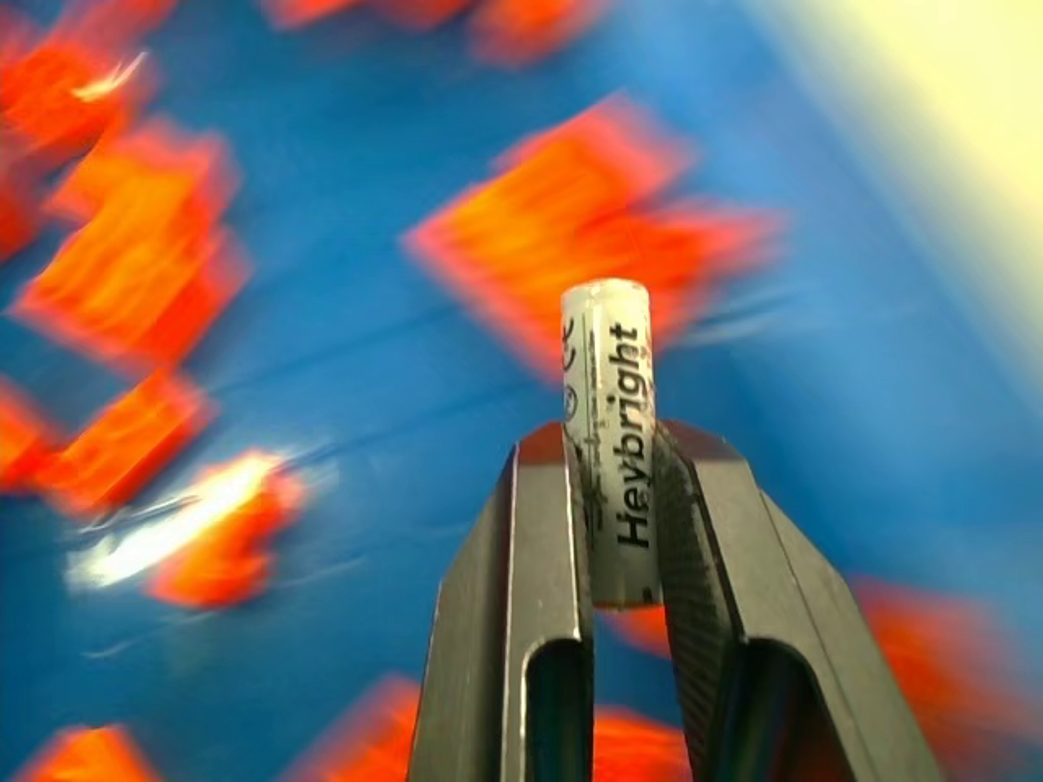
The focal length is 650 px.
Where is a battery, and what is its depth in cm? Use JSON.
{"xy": [607, 321], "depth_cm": 9.7}
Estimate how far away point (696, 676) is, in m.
0.067
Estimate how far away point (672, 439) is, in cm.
8.5
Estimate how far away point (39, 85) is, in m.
0.187
